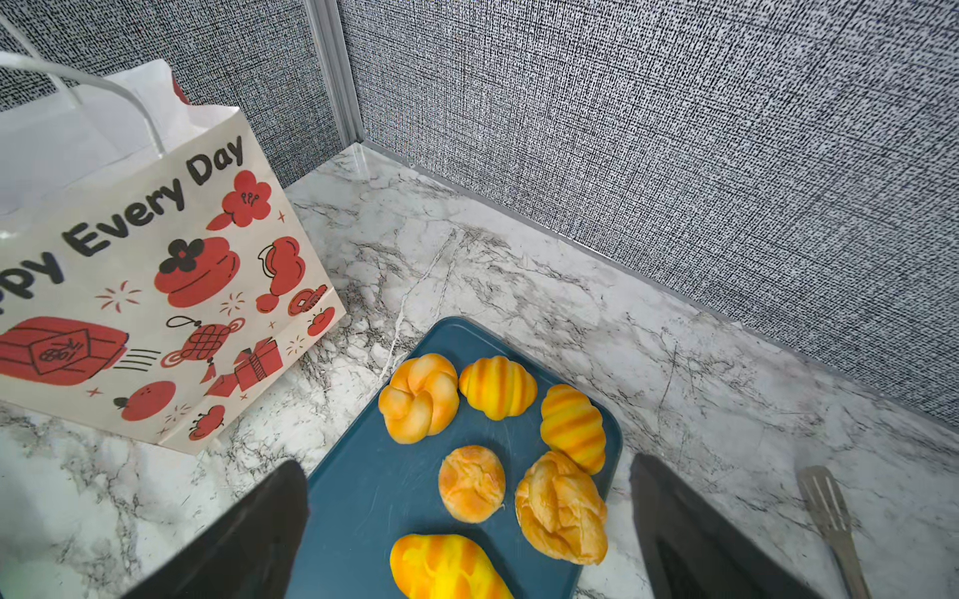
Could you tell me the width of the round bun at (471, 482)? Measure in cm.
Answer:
6.7 cm
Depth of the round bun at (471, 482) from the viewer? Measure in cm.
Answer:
33.1 cm
